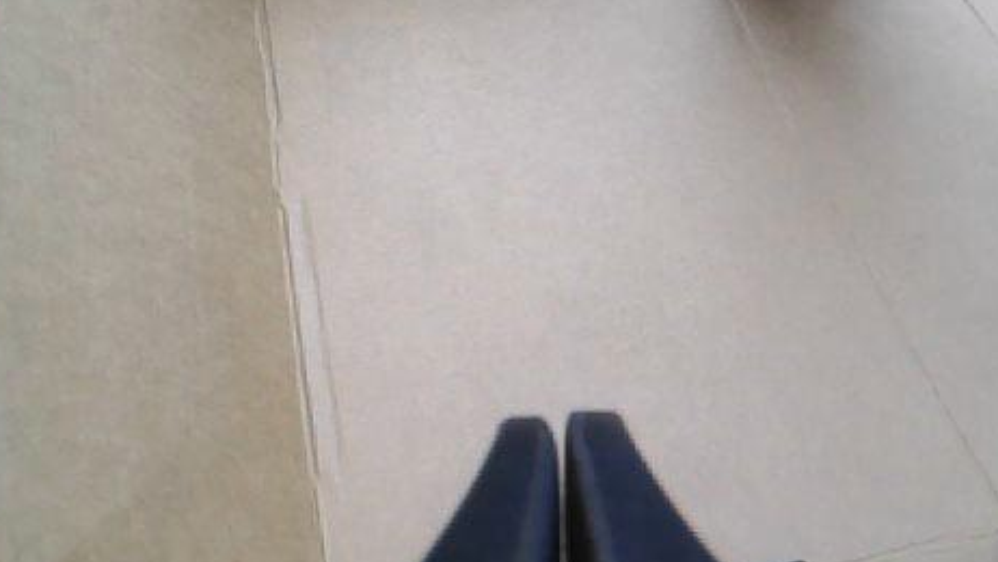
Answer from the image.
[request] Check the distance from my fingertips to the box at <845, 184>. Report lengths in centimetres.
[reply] 27.4 centimetres.
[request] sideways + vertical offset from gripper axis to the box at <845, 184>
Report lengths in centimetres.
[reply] Right by 10.3 centimetres / down by 5.1 centimetres.
